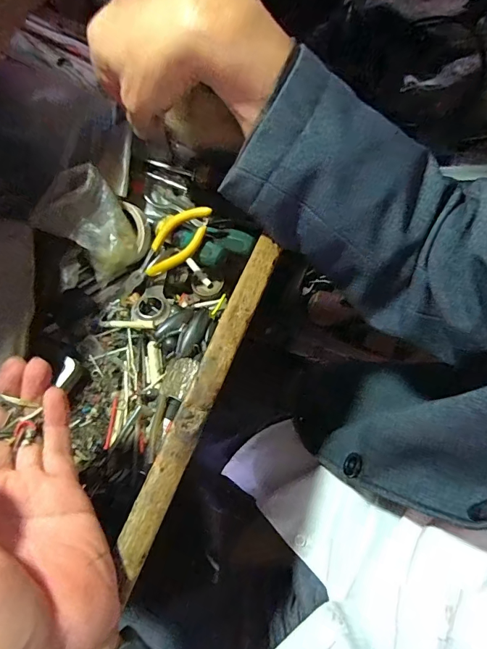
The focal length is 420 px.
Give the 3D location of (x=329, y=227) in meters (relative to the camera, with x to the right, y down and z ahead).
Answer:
(0.056, -0.066, 0.302)

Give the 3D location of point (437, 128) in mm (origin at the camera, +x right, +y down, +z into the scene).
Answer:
(285, -294, 693)

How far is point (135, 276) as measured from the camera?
0.390 metres

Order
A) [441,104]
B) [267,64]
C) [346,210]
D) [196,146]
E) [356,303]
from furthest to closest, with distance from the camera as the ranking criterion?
1. [441,104]
2. [196,146]
3. [356,303]
4. [346,210]
5. [267,64]

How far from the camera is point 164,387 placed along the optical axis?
0.350 meters

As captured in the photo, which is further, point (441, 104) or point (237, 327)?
point (441, 104)

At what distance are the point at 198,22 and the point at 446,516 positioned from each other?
12.97 inches

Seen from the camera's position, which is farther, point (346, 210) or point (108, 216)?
point (108, 216)

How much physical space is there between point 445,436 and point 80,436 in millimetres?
282

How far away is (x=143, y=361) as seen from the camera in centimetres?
37.3

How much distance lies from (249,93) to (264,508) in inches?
15.13

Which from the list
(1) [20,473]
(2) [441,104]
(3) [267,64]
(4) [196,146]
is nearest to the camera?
(1) [20,473]

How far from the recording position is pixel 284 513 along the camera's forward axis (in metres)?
0.436

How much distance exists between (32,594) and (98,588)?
3.5 cm

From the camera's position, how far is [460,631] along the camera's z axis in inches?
9.36

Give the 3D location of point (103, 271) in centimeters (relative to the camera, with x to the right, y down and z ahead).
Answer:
(-13.5, -4.9, 38.6)

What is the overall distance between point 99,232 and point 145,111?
11.2cm

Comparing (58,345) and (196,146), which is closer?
(58,345)

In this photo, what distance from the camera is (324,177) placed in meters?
0.282

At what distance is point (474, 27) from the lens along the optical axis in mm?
668

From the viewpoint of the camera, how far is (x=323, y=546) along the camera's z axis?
415 mm

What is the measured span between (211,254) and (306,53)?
6.24 inches

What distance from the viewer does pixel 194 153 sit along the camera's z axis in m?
0.434
